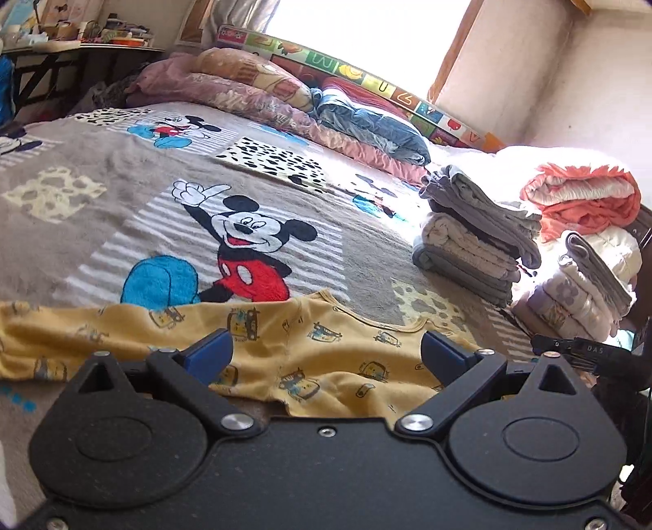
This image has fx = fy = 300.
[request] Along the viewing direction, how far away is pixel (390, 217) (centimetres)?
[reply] About 71.2 centimeters.
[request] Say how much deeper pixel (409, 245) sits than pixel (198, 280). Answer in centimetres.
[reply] About 31.4 centimeters.
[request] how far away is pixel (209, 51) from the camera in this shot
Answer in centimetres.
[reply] About 103.6 centimeters.
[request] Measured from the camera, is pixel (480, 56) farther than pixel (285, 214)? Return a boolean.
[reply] True
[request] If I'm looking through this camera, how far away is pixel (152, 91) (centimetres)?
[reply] About 96.5 centimeters.
